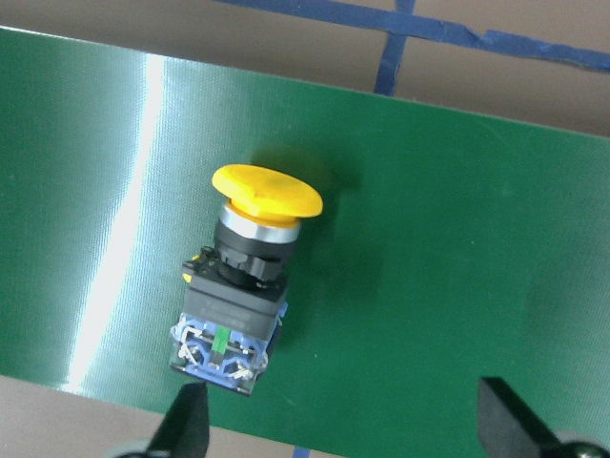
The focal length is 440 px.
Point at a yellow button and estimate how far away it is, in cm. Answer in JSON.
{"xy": [272, 196], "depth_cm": 14.9}
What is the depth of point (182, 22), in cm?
23.0
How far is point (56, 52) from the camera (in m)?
0.171
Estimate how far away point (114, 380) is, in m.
0.197
